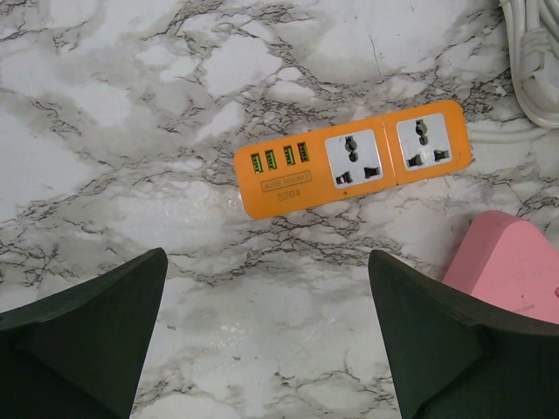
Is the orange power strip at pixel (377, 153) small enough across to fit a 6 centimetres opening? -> yes
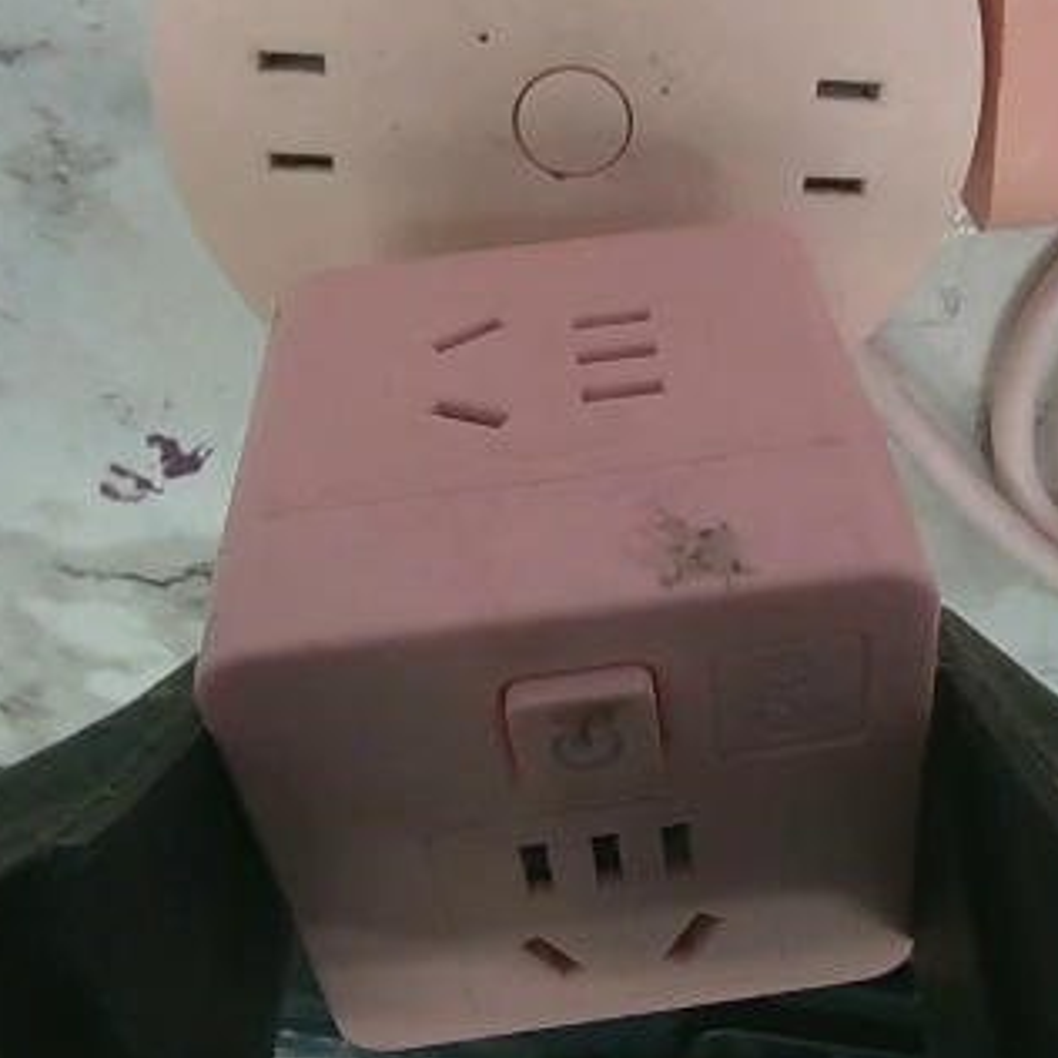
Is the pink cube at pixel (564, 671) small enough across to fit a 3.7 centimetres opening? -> no
